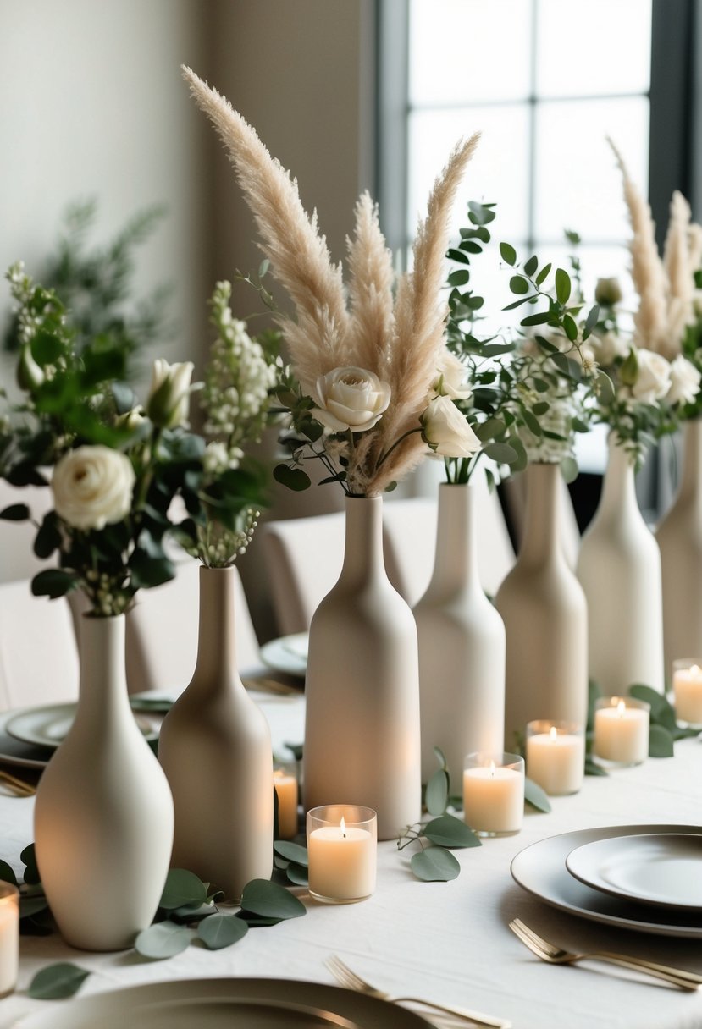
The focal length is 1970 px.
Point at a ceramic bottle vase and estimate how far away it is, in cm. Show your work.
Position in the image: (362, 685)
Endpoints: (359, 497), (378, 837)
Apparent size = sqrt((378 - 359)^2 + (837 - 497)^2) = 341 px
True size: about 29.3 cm
Depth = focal length * true size / apparent size = 1970 * 29.3 / 341 = 169.3 cm
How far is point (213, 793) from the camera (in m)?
1.528
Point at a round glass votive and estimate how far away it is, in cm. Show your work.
Position in the image: (342, 852)
Endpoints: (340, 903), (342, 804)
Apparent size = sqrt((342 - 340)^2 + (903 - 804)^2) = 99 px
True size: about 7.9 cm
Depth = focal length * true size / apparent size = 1970 * 7.9 / 99 = 157.2 cm
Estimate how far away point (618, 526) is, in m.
2.133
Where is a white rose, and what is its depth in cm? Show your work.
Position in the image: (93, 486)
Endpoints: (60, 517), (124, 456)
Apparent size = sqrt((124 - 60)^2 + (517 - 456)^2) = 88 px
True size: about 6.2 cm
Depth = focal length * true size / apparent size = 1970 * 6.2 / 88 = 138.8 cm
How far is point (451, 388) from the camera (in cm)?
171.3
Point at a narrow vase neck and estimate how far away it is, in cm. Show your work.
Position in the image: (543, 514)
Endpoints: (539, 563), (544, 464)
Apparent size = sqrt((544 - 539)^2 + (563 - 464)^2) = 99 px
True size: about 9.9 cm
Depth = focal length * true size / apparent size = 1970 * 9.9 / 99 = 197.0 cm
